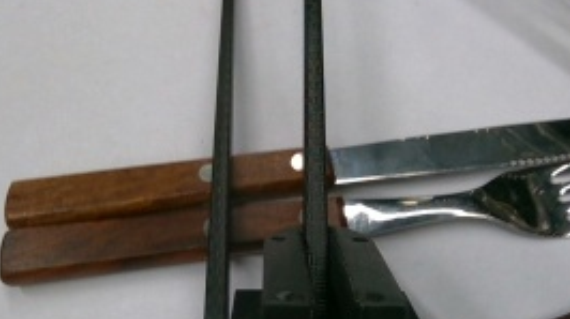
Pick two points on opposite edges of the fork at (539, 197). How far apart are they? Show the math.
Actual span: about 2.0 cm
Edges: (533, 169), (547, 234)
Apparent span = sqrt((547 - 533)^2 + (234 - 169)^2) = 66 px
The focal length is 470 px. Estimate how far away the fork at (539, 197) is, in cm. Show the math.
Distance from the camera = focal length * actual span / apparent span = 470 * 2.0 / 66 = 14.2 cm
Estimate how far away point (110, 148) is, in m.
0.15
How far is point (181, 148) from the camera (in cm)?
15.2
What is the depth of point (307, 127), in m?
0.13
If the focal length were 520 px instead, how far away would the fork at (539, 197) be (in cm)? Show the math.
Distance from the camera = focal length * actual span / apparent span = 520 * 2.0 / 66 = 15.8 cm
